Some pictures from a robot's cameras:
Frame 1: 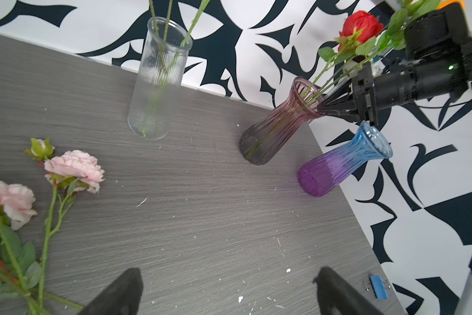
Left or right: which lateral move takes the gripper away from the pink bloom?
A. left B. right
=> B. right
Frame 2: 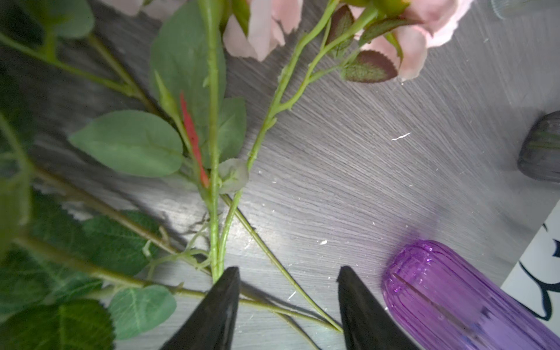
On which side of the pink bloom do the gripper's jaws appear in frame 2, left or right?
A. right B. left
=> B. left
